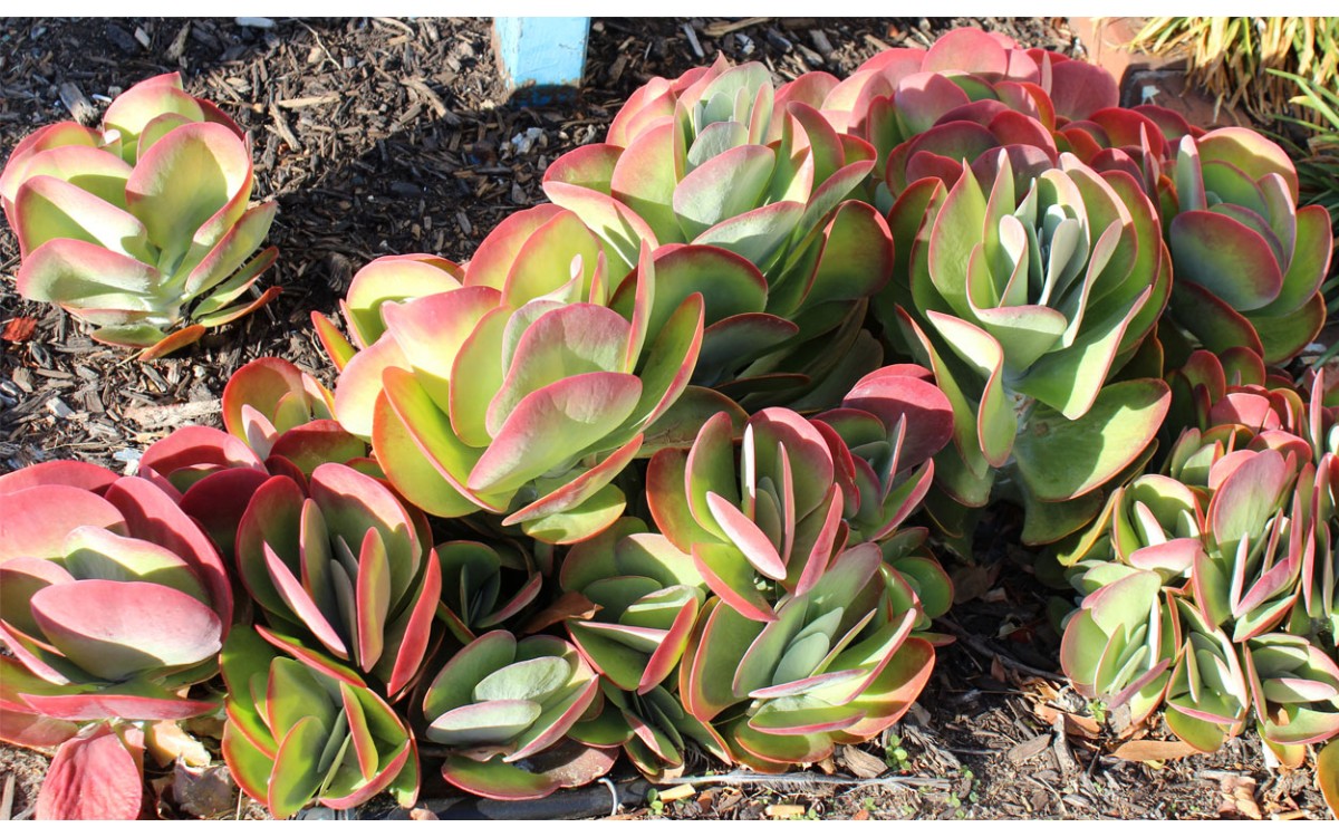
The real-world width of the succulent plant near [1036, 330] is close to 177 mm.
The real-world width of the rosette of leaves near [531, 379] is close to 260 mm.
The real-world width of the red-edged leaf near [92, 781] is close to 69 mm.
